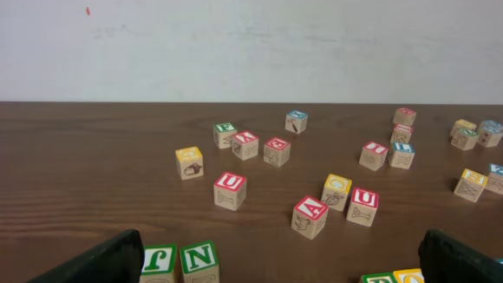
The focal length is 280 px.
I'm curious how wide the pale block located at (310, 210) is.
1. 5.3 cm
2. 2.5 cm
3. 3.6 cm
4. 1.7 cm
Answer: 3. 3.6 cm
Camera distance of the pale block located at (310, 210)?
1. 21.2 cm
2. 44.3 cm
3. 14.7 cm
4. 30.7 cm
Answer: 4. 30.7 cm
